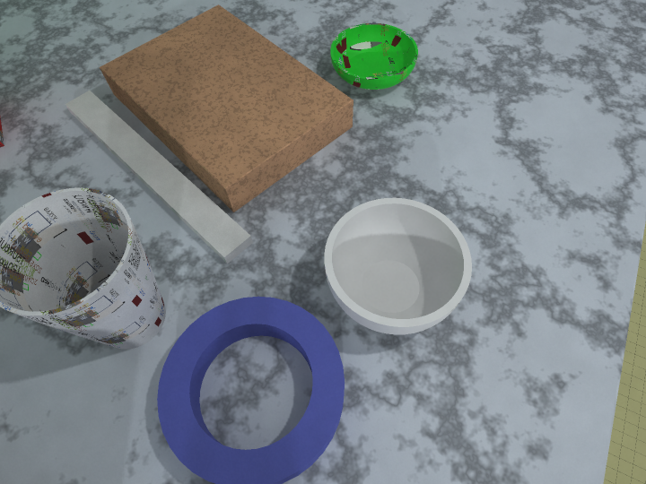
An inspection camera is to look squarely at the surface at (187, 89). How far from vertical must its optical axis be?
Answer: Roughly 0 degrees
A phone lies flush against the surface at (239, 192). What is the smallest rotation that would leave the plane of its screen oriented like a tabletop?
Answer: Roughly 90 degrees
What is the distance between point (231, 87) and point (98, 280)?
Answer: Roughly 19.9 cm
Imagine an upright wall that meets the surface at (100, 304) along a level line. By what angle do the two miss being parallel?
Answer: Roughly 7 degrees
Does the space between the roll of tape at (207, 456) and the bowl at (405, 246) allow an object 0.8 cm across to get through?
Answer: Yes
